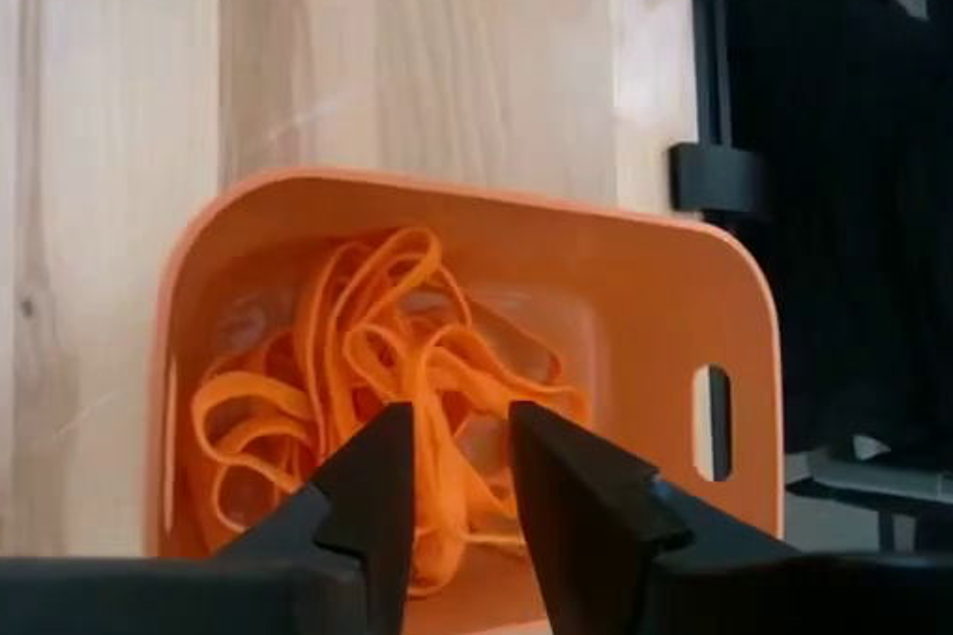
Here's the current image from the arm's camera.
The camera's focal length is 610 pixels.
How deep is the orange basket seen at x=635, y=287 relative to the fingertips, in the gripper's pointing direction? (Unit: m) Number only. 0.078
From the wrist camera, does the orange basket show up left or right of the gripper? right
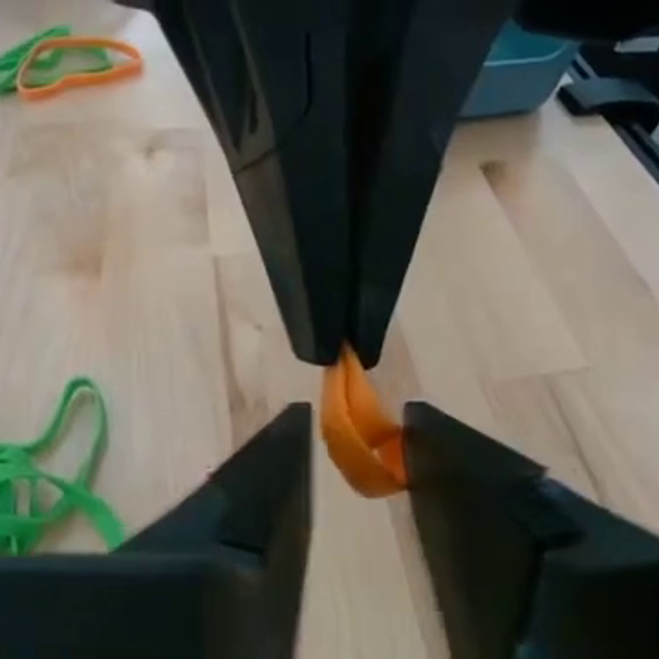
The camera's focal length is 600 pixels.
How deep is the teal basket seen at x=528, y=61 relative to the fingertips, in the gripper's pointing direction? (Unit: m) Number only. 0.233
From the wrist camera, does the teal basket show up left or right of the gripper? right
